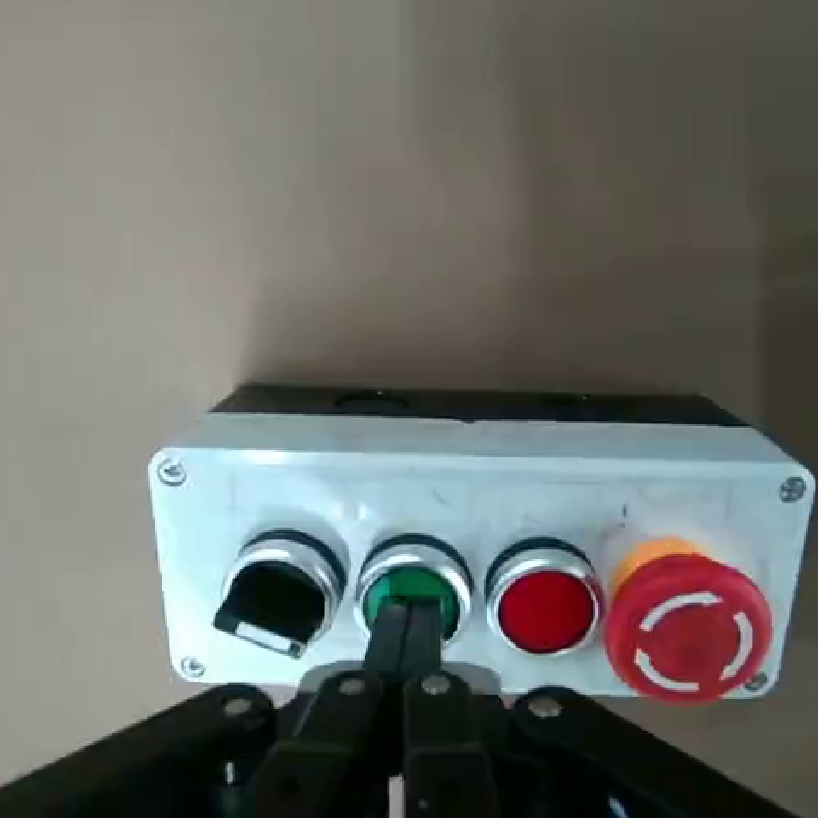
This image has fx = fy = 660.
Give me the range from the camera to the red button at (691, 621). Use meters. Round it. Roughly 0.15 meters.
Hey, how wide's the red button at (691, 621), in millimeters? That'd be about 38 millimeters.
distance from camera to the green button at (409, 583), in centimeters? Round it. Depth: 16 centimeters.
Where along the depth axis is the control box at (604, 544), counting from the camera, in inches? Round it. About 7 inches from the camera.
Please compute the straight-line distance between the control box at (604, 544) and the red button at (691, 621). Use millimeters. Estimated: 27 millimeters.
